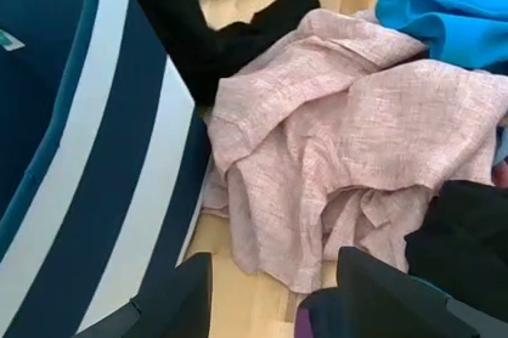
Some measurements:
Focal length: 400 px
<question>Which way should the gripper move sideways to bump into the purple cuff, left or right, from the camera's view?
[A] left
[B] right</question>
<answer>[B]</answer>
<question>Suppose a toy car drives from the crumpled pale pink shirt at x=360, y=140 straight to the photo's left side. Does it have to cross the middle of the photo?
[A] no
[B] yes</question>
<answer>[B]</answer>
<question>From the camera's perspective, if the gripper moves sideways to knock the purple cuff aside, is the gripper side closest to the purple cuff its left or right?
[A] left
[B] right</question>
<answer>[B]</answer>
